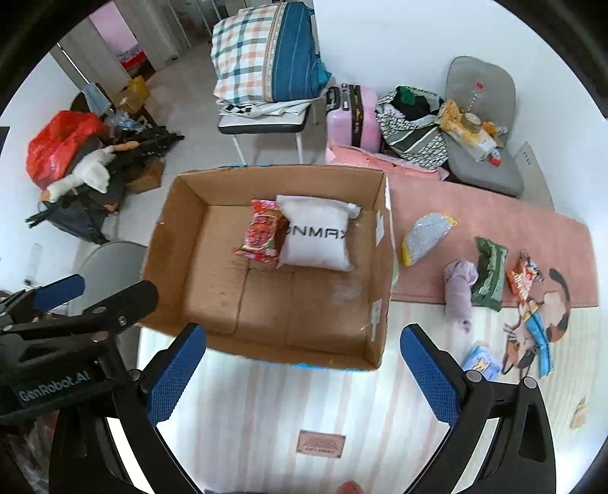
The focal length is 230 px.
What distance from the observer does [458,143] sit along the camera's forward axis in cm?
75.2

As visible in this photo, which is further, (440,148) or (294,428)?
(440,148)

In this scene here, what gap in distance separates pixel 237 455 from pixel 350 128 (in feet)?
3.571

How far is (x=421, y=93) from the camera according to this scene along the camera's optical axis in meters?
0.805

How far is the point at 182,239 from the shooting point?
0.387m

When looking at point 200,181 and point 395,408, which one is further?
point 200,181

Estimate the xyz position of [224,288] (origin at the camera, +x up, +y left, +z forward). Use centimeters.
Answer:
(-5.1, 13.2, 38.7)

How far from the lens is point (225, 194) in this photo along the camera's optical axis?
1.318 ft

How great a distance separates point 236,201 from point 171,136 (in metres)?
1.681

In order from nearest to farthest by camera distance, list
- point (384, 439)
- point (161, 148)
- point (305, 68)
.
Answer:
1. point (384, 439)
2. point (305, 68)
3. point (161, 148)

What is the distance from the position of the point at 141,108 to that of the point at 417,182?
213.5 cm

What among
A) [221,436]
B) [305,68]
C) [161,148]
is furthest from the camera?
[161,148]

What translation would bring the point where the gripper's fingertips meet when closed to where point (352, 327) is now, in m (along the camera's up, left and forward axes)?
(-0.068, -0.076, 0.210)

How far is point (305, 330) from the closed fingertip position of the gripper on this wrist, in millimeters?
231

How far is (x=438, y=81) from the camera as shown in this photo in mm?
719

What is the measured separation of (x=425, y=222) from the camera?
1.137 feet

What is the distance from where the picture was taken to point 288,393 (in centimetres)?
32.8

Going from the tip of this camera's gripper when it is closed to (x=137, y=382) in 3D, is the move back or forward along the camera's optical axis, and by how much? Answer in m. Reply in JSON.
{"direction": "back", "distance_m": 0.067}

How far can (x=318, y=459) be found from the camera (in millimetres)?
283

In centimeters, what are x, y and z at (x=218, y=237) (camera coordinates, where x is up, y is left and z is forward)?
(3.9, 15.4, 41.8)

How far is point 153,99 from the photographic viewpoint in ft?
6.945

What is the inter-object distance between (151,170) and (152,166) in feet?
0.146

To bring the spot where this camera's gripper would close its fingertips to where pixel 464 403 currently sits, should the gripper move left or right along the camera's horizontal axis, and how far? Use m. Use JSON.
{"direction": "right", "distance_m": 0.056}

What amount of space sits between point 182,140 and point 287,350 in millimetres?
2011

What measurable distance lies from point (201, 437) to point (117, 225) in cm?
186.1

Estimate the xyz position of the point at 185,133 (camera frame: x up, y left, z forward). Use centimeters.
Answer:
(108.6, 101.5, 165.7)

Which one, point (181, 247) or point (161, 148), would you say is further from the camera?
point (161, 148)
